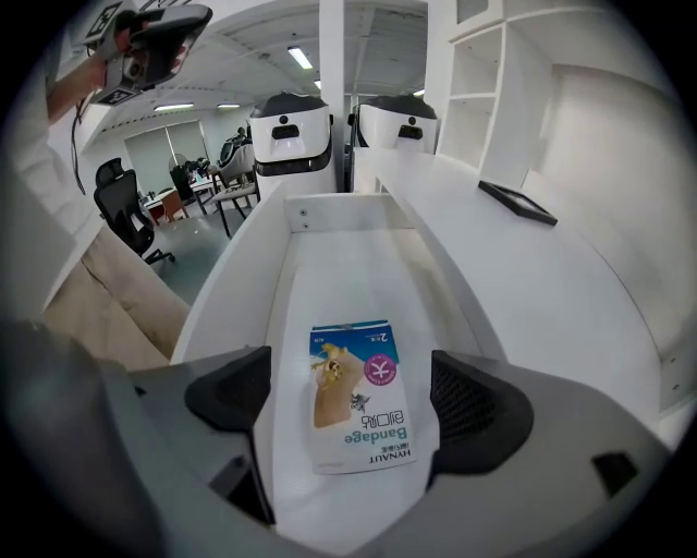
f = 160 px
The distance from the small flat bandage packet at (361, 393) to the point at (364, 379) is 1.4cm.
In camera coordinates, the small flat bandage packet at (361, 393) has a depth of 13.2cm.
From the camera's viewpoint, the closer of the point at (310, 296) and the point at (382, 266) is the point at (310, 296).
Along the camera's viewing axis, the point at (239, 266) is 14.8cm out.
A straight line from the point at (382, 266) to the point at (390, 275) would be 2.3cm long.
